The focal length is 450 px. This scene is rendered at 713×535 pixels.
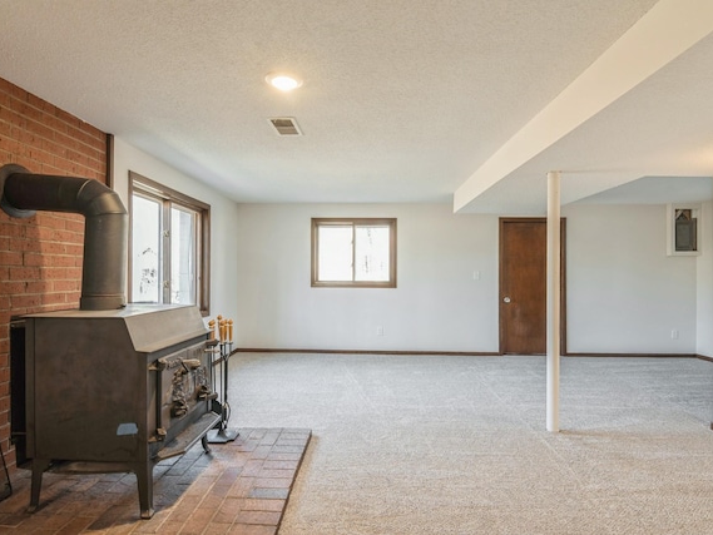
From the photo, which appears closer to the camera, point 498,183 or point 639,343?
point 498,183

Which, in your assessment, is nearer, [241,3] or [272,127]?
[241,3]

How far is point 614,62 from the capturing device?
1.90 meters

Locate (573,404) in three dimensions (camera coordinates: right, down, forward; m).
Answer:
(1.91, 1.21, 3.98)

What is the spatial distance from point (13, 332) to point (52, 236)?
30.1 inches

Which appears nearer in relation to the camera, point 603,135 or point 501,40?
point 501,40

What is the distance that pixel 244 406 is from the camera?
385cm

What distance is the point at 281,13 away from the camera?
1.67m

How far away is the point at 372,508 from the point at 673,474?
179cm

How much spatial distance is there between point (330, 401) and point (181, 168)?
2566 mm

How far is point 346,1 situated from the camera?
62.7 inches

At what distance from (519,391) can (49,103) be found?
14.4 ft

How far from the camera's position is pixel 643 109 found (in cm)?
205

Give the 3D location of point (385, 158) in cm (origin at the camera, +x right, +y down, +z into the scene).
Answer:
(24, -92, 380)

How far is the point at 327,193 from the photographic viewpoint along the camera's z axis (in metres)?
5.55

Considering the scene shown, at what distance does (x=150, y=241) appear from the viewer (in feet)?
13.6

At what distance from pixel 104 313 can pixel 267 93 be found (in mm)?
1392

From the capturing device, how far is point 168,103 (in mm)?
2586

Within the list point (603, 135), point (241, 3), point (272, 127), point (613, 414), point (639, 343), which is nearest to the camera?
point (241, 3)

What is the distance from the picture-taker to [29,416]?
83.4 inches

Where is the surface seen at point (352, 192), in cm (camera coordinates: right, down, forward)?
(-4, -91, 545)

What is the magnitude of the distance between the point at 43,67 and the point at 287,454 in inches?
96.2

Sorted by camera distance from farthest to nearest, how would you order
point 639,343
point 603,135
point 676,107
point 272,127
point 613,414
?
point 639,343, point 613,414, point 272,127, point 603,135, point 676,107
